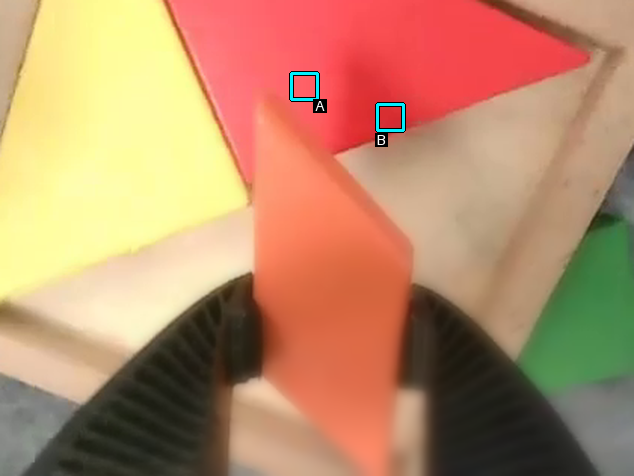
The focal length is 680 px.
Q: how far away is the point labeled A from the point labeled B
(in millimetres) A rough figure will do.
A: Approx. 18 mm.
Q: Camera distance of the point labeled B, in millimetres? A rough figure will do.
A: Approx. 133 mm.
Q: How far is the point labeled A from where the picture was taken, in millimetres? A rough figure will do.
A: Approx. 132 mm.
